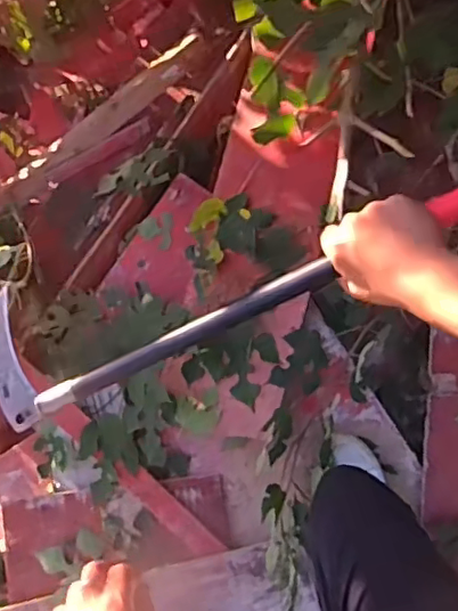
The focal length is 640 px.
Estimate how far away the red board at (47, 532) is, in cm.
139.1
